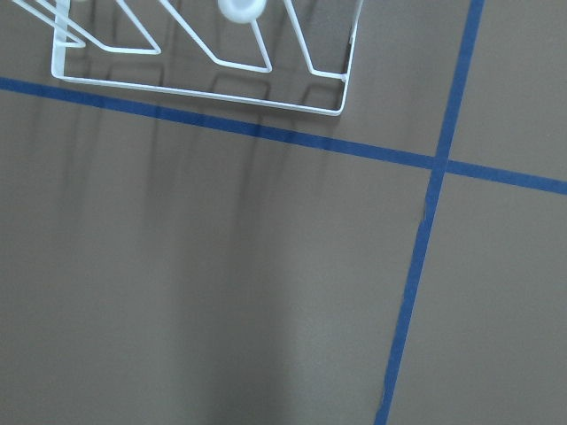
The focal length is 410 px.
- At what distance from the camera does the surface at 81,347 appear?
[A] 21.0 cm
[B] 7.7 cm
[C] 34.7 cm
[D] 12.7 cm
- [C]
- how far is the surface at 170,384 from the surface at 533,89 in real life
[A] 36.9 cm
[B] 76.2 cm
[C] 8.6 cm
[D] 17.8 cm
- [A]
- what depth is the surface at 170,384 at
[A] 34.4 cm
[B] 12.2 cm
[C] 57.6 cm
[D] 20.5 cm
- [A]
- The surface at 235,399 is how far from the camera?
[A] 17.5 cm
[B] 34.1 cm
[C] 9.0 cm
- [B]
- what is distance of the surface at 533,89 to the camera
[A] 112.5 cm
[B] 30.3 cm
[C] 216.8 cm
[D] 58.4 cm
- [B]
